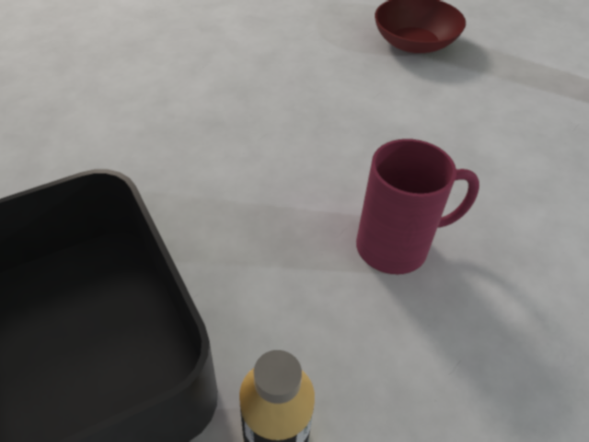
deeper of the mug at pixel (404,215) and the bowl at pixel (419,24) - the bowl
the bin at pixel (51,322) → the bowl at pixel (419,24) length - 65.0 cm
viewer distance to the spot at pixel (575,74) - 75.9 cm
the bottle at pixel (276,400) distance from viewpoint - 33.5 cm
